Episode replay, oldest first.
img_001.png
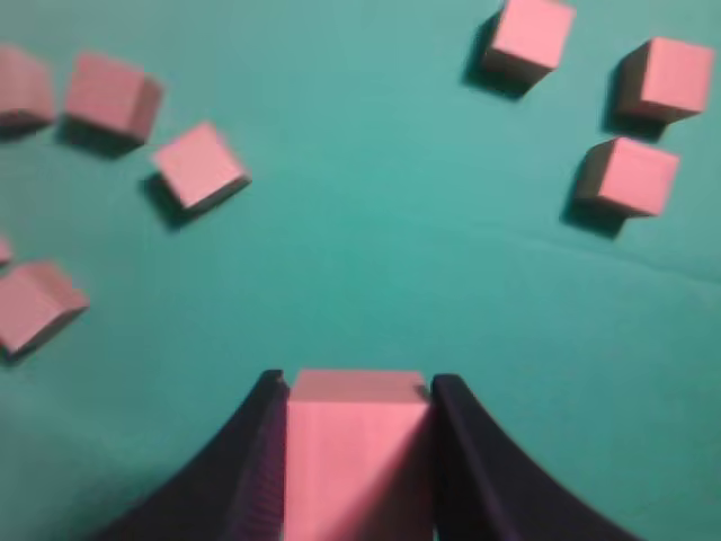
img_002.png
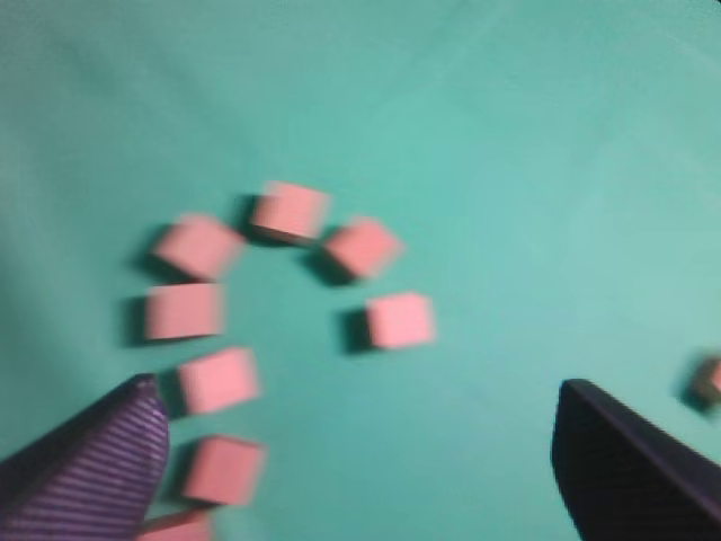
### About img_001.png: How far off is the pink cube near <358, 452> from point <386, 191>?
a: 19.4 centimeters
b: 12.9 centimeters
a

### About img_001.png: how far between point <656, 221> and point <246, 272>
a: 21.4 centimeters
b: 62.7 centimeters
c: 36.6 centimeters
a

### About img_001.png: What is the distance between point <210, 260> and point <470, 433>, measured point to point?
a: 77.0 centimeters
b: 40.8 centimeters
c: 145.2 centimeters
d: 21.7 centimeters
d

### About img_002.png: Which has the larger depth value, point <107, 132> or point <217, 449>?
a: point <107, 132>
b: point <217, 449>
a

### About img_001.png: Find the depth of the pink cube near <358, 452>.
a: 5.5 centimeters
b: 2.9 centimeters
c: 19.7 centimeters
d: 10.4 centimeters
d

